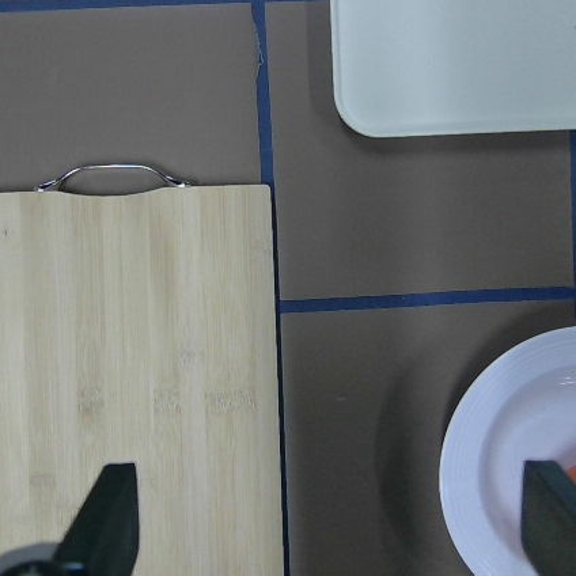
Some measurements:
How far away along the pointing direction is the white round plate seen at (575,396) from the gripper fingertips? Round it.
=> 32 cm
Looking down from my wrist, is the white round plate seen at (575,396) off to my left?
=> no
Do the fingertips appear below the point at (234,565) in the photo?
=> no
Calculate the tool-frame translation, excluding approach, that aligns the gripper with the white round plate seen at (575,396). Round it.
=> 22 cm to the right; 9 cm down
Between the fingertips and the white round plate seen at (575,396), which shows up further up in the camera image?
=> the white round plate seen at (575,396)
